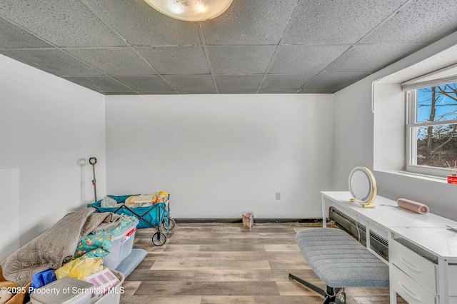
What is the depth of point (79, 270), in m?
1.501
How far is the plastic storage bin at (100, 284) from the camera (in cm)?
142.7
